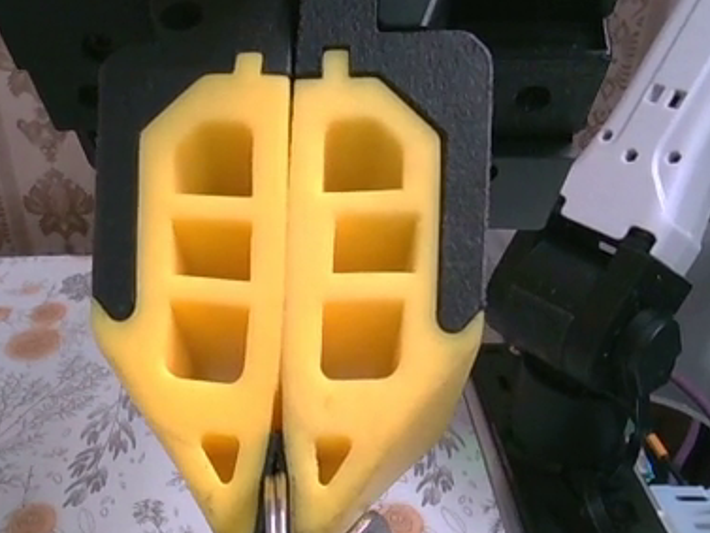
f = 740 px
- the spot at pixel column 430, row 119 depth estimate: 0.100 meters
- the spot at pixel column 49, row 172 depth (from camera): 0.654 meters
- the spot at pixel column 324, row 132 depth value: 0.100 meters
